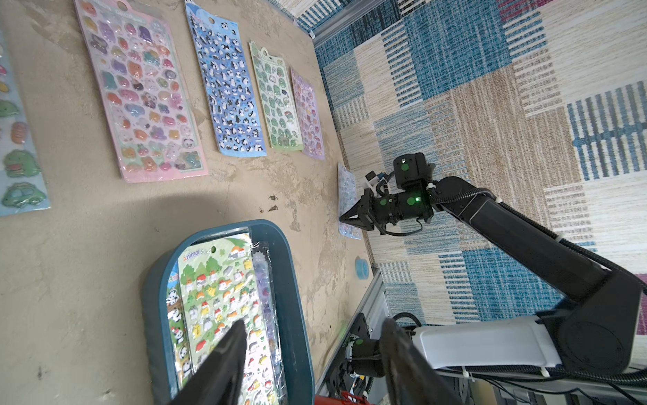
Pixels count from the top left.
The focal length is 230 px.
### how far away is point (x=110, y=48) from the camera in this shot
It's 22.6 centimeters away.

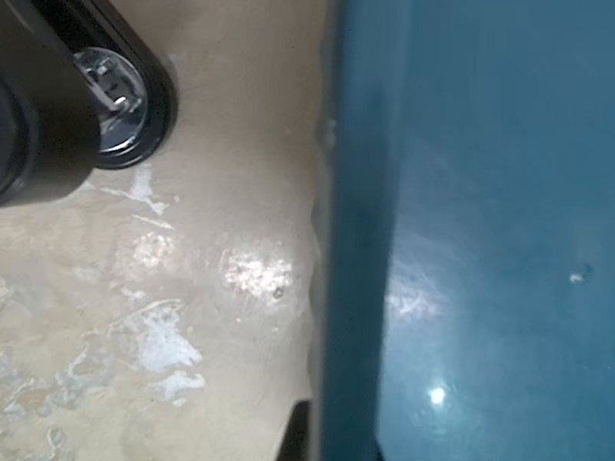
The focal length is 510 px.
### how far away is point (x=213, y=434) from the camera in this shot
It's 20.1 centimeters away.

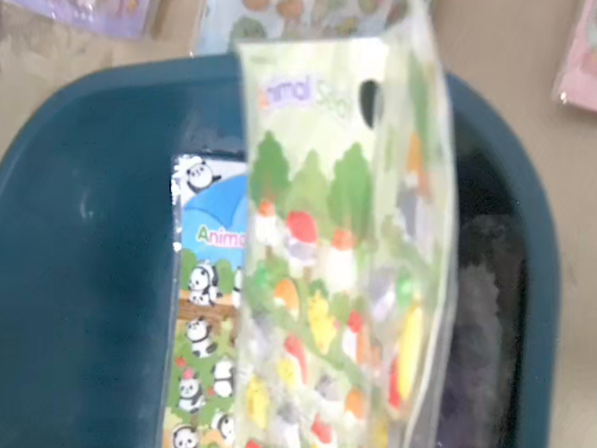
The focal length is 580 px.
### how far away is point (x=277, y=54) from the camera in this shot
It's 14.4 centimeters away.

